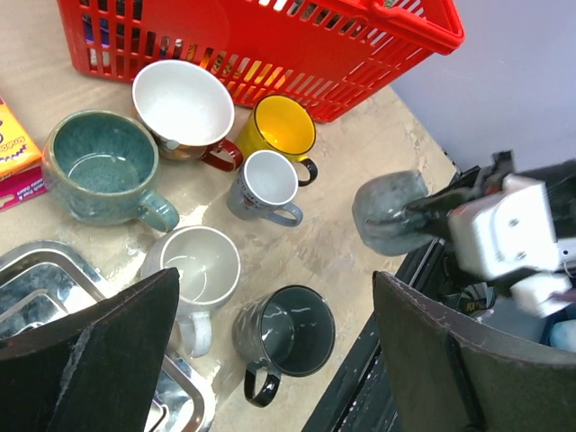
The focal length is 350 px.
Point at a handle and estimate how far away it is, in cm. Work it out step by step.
Position in the image: (158, 213)
Endpoints: (140, 201), (176, 224)
Size in the image = √((176 - 140)² + (224 - 201)²) = 43 px
Physical size ≈ 4.0 cm
Distance = focal length × physical size / size in the image = 350 × 4.0 / 43 = 32.6 cm
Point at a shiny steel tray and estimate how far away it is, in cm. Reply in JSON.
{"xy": [49, 283], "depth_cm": 33.8}
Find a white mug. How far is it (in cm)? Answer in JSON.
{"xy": [204, 256], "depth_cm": 39.2}
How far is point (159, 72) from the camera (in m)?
0.390
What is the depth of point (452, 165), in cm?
75.9
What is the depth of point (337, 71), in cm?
45.5
